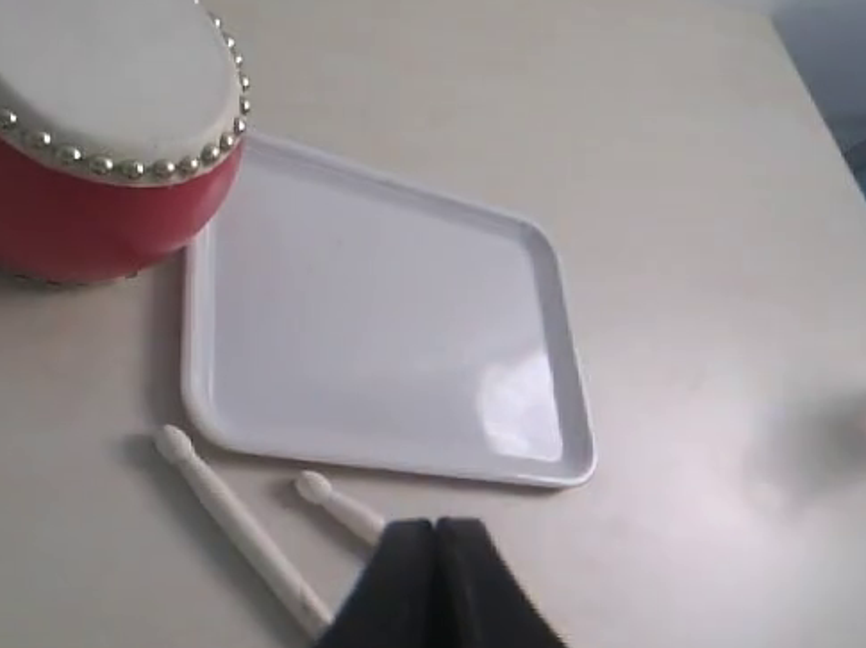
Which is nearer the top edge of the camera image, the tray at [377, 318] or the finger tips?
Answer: The tray at [377, 318] is closer to the top edge than the finger tips.
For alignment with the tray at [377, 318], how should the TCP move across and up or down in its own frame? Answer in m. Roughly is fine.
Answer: In the gripper frame, pointing the fingers straight at the tray at [377, 318] calls for a shift of 0.03 m to the left and 0.09 m down.
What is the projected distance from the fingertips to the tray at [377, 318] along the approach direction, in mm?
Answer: I'd say 378 mm.
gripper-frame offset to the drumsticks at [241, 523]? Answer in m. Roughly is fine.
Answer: It's 0.09 m to the left, 0.15 m down and 0.25 m forward in the gripper's frame.
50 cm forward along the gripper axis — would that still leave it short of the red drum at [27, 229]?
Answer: No.
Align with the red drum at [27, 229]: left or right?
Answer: For the red drum at [27, 229], it's left.
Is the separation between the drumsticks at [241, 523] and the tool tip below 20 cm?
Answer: No.
